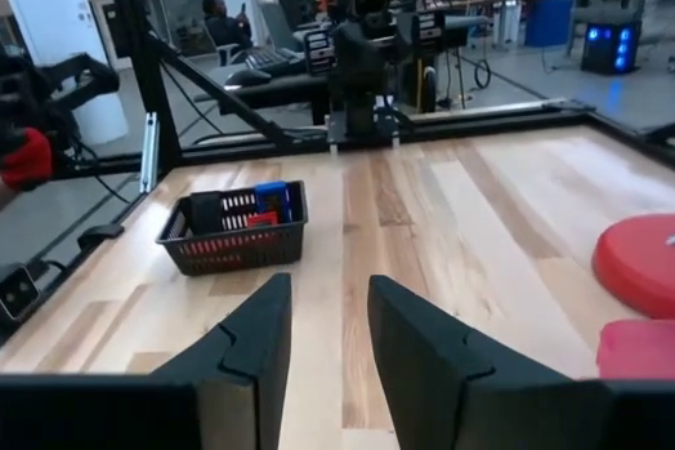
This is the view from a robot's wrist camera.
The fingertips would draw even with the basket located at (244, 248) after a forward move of 29.6 cm.
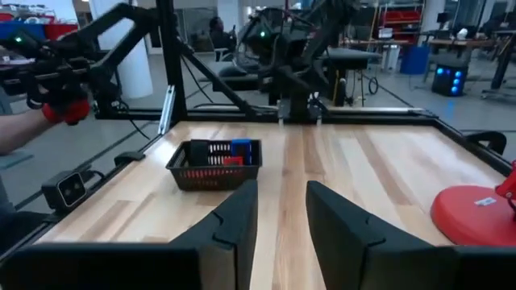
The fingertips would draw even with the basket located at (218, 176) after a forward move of 28.9 cm.
